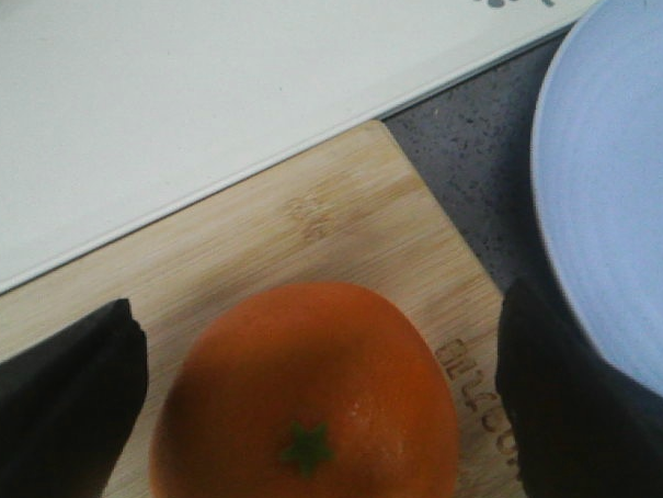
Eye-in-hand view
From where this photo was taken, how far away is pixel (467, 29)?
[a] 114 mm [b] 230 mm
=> [b] 230 mm
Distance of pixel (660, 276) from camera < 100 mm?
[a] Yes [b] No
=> [b] No
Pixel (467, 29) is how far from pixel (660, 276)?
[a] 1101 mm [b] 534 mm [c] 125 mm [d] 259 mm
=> [c] 125 mm
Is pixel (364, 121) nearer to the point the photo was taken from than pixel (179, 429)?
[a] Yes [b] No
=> [b] No
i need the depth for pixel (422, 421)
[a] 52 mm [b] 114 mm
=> [b] 114 mm
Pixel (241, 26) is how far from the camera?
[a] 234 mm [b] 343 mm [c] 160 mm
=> [a] 234 mm
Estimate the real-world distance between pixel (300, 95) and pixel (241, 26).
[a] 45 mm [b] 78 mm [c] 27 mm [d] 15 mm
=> [a] 45 mm
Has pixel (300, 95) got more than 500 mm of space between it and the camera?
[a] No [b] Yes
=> [a] No
